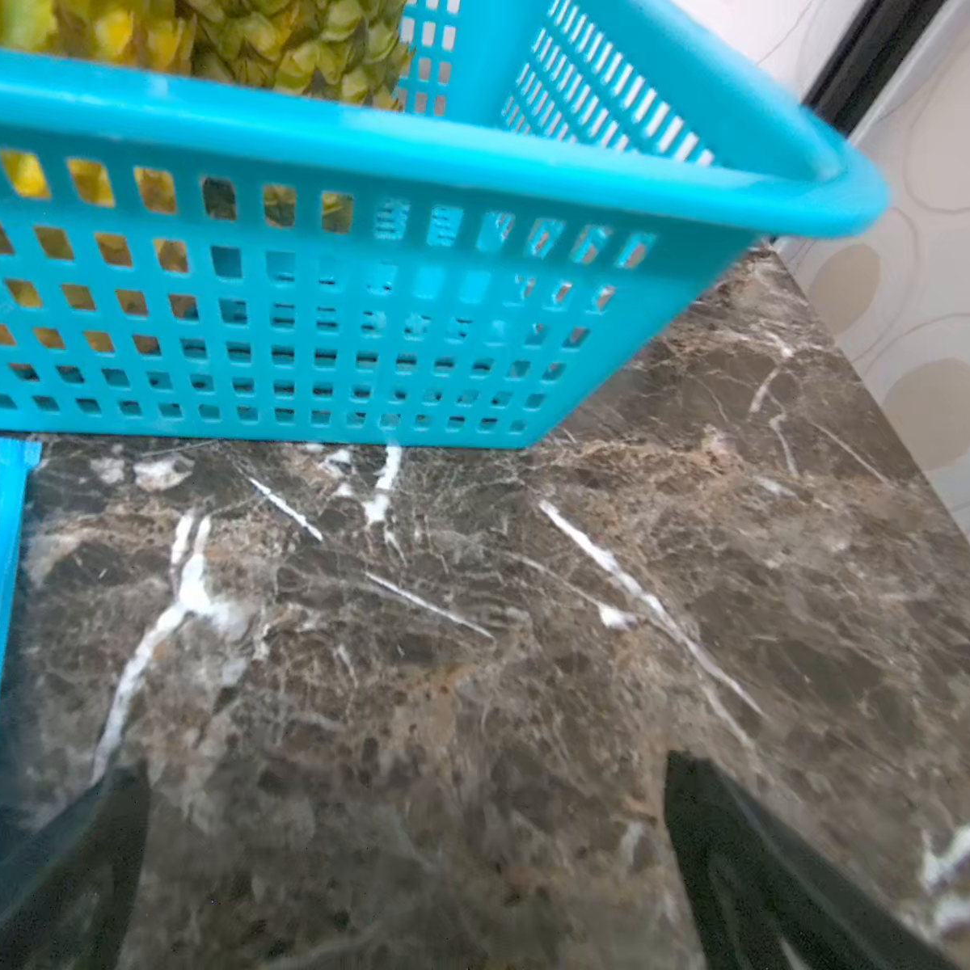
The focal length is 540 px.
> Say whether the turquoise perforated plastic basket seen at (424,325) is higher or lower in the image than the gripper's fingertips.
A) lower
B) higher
B
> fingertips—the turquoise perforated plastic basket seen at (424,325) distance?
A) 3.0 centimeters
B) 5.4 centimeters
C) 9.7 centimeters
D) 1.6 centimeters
C
